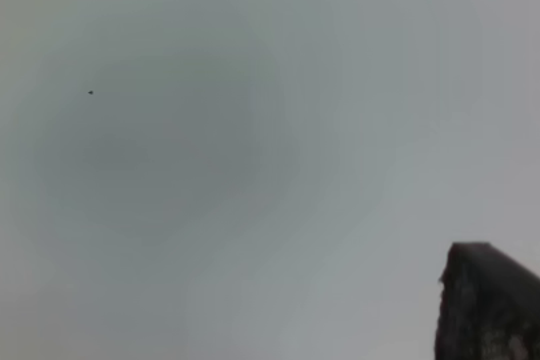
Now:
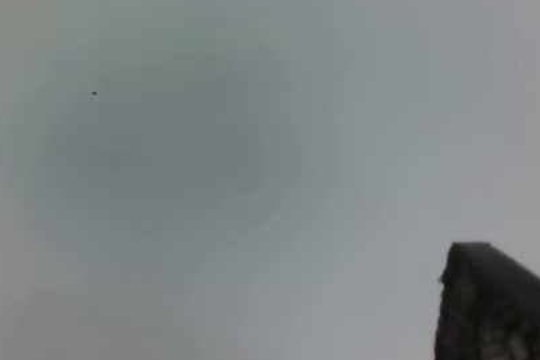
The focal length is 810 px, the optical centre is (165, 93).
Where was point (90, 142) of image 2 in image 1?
[91, 149]
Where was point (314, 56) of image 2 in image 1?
[318, 65]
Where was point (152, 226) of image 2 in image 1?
[153, 235]
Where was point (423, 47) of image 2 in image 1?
[428, 57]
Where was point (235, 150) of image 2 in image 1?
[238, 159]
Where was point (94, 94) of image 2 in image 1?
[96, 100]
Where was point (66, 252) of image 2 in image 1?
[65, 260]
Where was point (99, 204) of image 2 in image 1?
[100, 212]
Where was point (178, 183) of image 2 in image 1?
[179, 192]
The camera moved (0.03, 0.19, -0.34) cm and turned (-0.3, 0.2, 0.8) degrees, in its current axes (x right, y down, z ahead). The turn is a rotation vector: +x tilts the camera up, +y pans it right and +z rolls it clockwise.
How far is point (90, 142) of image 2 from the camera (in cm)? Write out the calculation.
Match in image 1: (91, 149)
Lens distortion: small
Corrected for the turn = (91, 149) rotated by (0.3, -0.2, -0.8) degrees = (89, 146)
Parallax in y = 146 - 142 = 4 px, too small to triangulate
Depth by eye ~ 44.9 cm
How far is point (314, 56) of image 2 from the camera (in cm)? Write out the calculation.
Match in image 1: (318, 65)
Lens distortion: small
Corrected for the turn = (318, 65) rotated by (0.3, -0.2, -0.8) degrees = (315, 59)
Parallax in y = 59 - 56 = 3 px, too small to triangulate
Depth by eye ~ 49.1 cm
